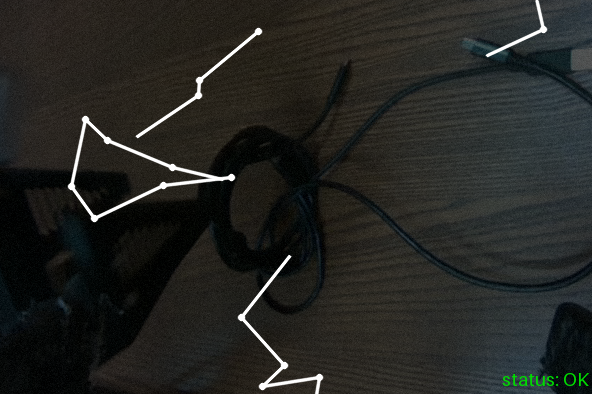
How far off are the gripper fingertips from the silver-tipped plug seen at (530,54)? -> 25.0 cm
